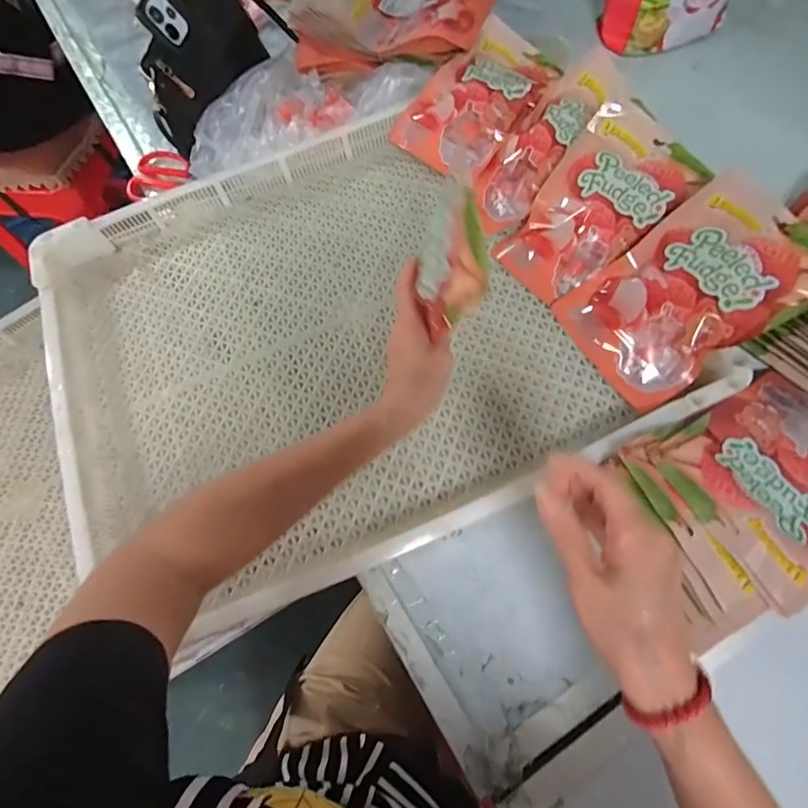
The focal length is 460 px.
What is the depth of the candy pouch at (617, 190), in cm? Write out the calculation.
Endpoints: (517, 281), (665, 133)
Real size ≈ 23.4 cm
Apparent size = √((665 - 517)² + (281 - 133)²) = 209 px
Depth = focal length × real size / apparent size = 460 × 23.4 / 209 = 51.5 cm
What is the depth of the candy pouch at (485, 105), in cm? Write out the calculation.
Endpoints: (527, 41), (422, 162)
Real size ≈ 20.7 cm
Apparent size = √((527 - 422)² + (162 - 41)²) = 160 px
Depth = focal length × real size / apparent size = 460 × 20.7 / 160 = 59.5 cm
